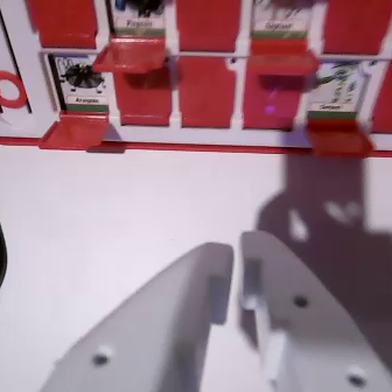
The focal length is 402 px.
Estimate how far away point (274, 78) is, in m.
0.19
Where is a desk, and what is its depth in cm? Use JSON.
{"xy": [109, 208], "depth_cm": 22.7}
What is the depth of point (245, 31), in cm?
17.9
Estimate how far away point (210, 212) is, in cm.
22.3
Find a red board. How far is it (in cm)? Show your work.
Location: (202, 21)
Opposite edges: (176, 5), (240, 5)
Size in pixels = 240 − 176 = 64 px
True size ≈ 2.7 cm
Depth = focal length × true size ÷ size in pixels = 402 × 2.7 ÷ 64 = 17.0 cm
